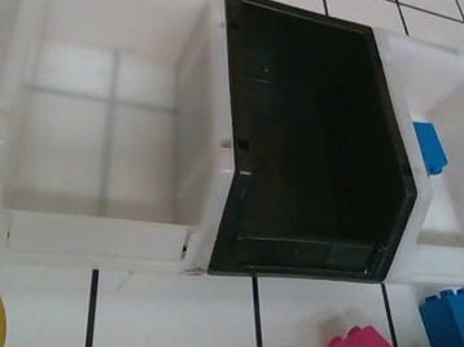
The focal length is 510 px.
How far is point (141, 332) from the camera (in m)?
0.286
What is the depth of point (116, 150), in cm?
33.8
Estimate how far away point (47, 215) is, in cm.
25.5
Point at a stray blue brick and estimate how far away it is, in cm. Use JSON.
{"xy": [434, 157], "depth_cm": 40.8}
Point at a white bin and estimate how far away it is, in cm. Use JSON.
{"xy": [112, 161], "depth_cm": 33.3}
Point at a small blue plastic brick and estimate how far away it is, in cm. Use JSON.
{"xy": [460, 329], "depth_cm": 33.2}
